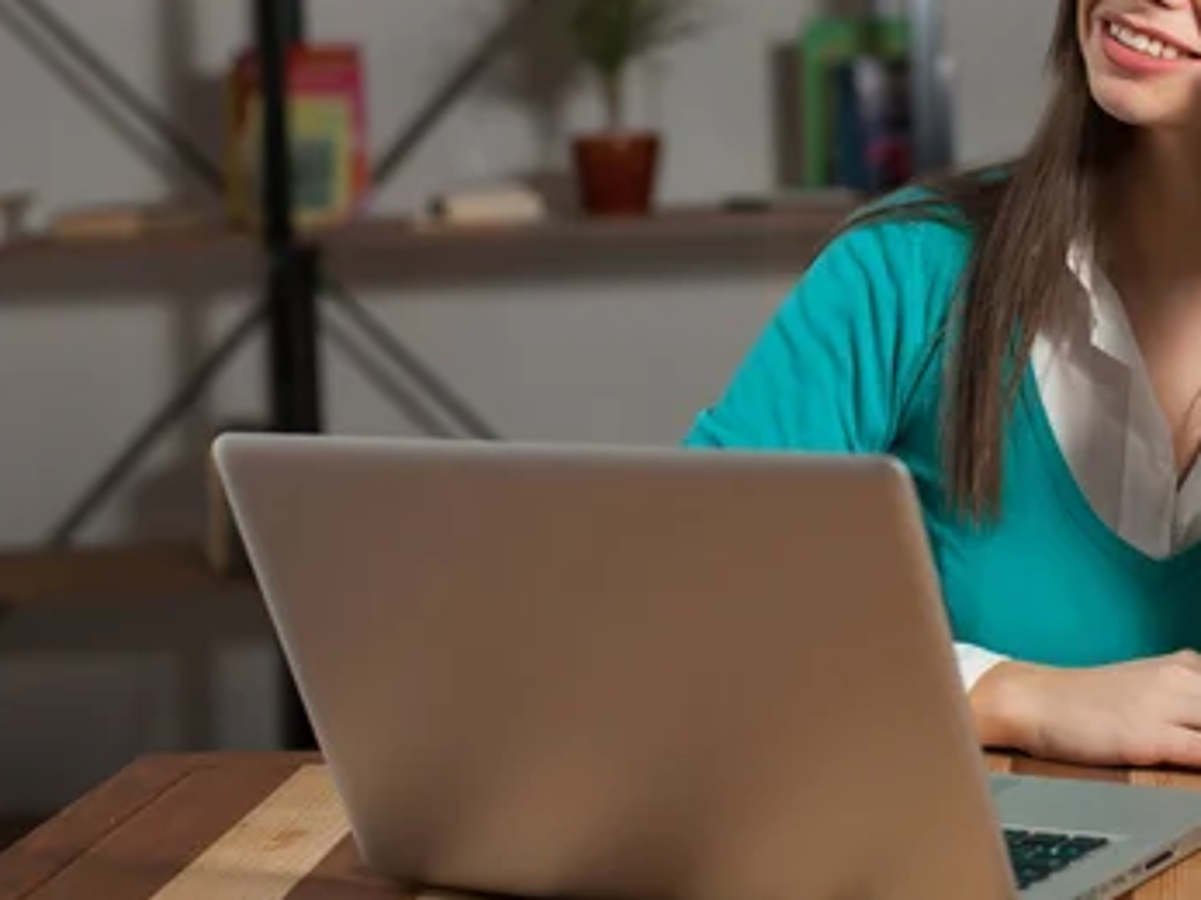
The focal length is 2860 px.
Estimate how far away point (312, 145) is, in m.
3.89
